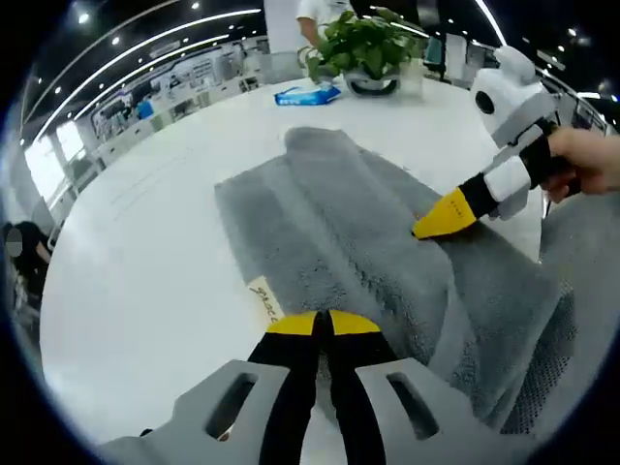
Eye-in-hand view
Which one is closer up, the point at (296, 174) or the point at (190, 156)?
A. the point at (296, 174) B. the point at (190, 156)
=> A. the point at (296, 174)
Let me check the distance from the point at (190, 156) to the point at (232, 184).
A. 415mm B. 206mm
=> B. 206mm
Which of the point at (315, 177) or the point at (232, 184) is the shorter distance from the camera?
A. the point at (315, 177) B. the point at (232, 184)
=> A. the point at (315, 177)
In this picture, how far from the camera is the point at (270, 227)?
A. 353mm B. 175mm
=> B. 175mm
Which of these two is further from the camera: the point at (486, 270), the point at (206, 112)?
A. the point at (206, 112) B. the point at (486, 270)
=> A. the point at (206, 112)
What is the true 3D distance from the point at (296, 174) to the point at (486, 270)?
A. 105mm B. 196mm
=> B. 196mm
